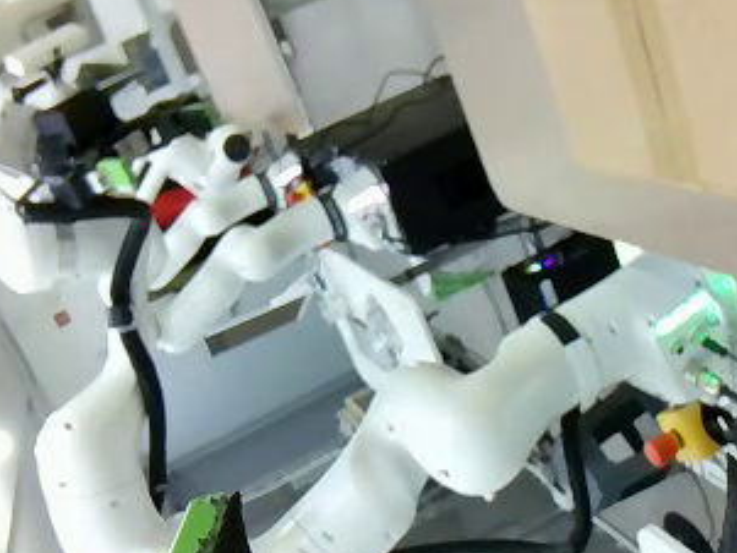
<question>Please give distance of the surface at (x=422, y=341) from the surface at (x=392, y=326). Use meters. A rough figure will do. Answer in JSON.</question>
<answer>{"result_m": 0.2}</answer>
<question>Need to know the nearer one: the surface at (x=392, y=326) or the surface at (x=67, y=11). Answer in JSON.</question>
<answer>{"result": "surface at (x=392, y=326)"}</answer>
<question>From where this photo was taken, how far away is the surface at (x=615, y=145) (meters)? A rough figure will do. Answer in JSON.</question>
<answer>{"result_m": 0.6}</answer>
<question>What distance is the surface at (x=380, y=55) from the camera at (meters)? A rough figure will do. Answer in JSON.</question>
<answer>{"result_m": 3.6}</answer>
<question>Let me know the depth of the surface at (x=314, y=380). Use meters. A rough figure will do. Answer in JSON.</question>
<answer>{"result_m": 6.0}</answer>
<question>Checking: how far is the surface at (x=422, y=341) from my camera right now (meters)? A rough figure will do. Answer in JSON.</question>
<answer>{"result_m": 2.0}</answer>
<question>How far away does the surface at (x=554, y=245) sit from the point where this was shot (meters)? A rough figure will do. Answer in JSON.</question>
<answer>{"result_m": 2.3}</answer>
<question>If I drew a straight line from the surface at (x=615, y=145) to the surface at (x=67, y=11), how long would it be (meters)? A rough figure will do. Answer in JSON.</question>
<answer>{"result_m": 5.3}</answer>
